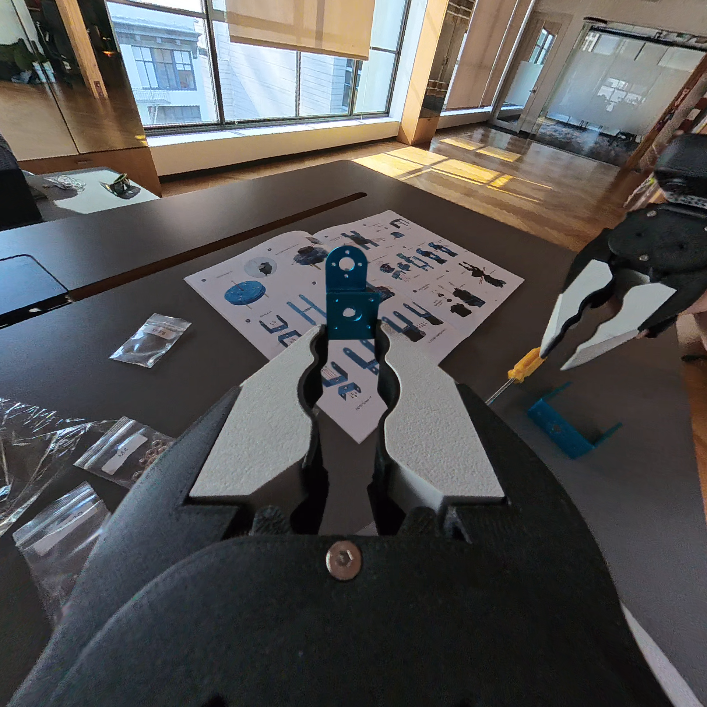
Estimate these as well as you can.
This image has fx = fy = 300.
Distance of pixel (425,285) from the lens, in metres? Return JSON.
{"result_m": 0.428}

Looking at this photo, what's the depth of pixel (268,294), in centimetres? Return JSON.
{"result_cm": 35.3}

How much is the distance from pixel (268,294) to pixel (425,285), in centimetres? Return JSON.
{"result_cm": 22.0}

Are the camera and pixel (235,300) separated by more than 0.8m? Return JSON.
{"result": false}

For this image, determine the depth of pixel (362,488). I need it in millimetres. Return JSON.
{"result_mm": 225}

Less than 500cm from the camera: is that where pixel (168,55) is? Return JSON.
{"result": true}

